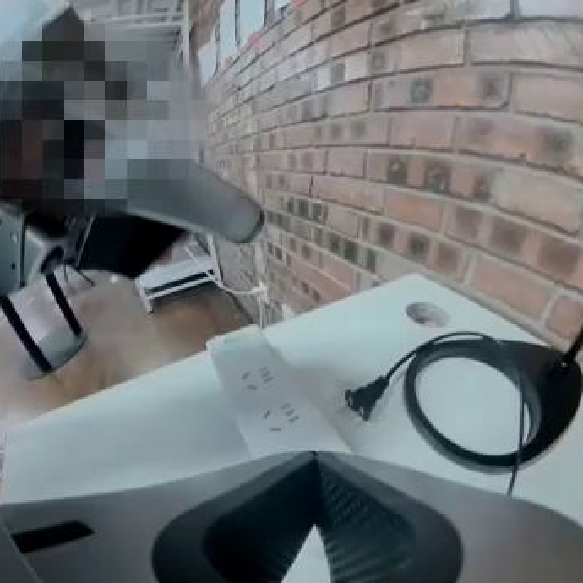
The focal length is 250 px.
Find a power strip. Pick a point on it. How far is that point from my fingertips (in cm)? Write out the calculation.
Where the fingertips would meet: at (304, 442), depth ≈ 10.7 cm
Power strip: at (272, 396), depth ≈ 18.3 cm
Ahead = object depth - fingertip depth = 18.3 - 10.7 = 7.6 cm
Right of the fingertips ≈ -2.8 cm
Down from the fingertips ≈ 0.2 cm
Straight-line distance = √(ahead² + right² + down²) = √(7.6² + (-2.8)² + 0.2²) = 8.1 cm
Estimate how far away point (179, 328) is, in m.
1.48
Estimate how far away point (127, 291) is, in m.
1.86
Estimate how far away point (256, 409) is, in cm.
17.4
